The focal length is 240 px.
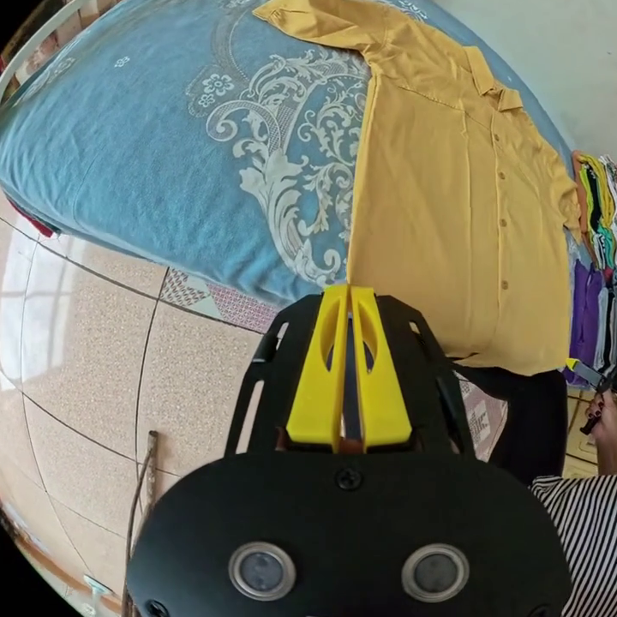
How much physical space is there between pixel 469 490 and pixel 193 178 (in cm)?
36.2

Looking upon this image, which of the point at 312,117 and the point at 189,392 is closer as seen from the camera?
the point at 312,117

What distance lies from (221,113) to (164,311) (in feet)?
2.774

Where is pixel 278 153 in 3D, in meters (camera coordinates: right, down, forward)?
(-0.049, -0.211, 0.293)

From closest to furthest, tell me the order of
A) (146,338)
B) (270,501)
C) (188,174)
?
1. (270,501)
2. (188,174)
3. (146,338)

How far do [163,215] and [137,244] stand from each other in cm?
6.2

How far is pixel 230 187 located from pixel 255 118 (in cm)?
11.9

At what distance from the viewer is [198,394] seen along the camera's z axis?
0.970 metres

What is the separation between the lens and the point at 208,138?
26.8cm

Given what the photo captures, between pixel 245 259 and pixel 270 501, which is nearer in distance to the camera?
pixel 270 501

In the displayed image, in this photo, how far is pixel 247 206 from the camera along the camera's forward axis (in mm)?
286

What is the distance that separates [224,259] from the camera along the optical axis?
0.302 meters

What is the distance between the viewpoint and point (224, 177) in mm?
277

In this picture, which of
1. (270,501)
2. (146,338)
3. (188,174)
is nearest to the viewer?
(270,501)

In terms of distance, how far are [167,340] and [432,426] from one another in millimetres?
1072

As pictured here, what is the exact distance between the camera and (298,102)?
0.295m

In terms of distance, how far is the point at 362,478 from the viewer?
0.048 m

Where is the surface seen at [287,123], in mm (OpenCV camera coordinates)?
(-41, -268, 293)

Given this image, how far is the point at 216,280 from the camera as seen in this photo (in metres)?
0.338

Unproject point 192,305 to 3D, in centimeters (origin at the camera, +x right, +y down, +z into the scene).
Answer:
(-47.7, -0.8, 94.0)

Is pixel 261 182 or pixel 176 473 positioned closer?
pixel 261 182

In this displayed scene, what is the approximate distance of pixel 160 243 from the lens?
0.935 feet

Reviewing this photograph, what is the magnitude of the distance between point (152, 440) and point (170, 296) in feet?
2.196
